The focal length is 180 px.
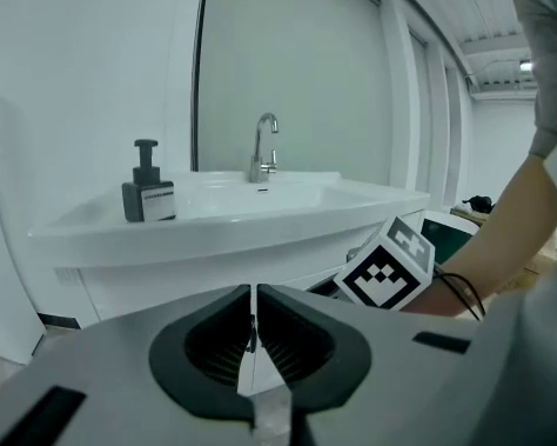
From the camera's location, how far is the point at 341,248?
38.3cm

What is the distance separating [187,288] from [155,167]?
8.05 inches

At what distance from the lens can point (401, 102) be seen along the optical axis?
117.6 centimetres

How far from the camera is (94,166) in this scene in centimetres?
43.0

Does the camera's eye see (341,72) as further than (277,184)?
Yes

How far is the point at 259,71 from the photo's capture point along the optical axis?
72.0 centimetres

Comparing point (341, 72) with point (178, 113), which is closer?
point (178, 113)

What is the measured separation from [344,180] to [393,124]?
3.185 feet

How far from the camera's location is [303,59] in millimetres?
796

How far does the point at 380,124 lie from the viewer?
121.8cm

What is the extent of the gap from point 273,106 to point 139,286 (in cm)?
95.5

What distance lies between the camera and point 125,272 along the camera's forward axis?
0.198 meters

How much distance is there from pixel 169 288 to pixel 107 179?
58.2 centimetres

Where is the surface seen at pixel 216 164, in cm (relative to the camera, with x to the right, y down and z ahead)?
(-29.5, -28.4, 79.0)

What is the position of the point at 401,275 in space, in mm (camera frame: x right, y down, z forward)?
(116, 51, 153)

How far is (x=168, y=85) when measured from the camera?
18.09 inches

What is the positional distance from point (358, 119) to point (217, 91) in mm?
972

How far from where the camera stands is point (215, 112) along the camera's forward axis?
705 mm

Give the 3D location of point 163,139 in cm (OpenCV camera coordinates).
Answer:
(-41.5, -30.3, 52.1)

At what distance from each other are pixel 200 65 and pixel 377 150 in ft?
4.453

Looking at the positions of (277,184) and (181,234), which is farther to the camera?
(277,184)

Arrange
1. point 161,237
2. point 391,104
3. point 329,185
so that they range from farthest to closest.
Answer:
1. point 391,104
2. point 329,185
3. point 161,237

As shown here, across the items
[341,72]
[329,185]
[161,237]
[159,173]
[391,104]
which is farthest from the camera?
[391,104]
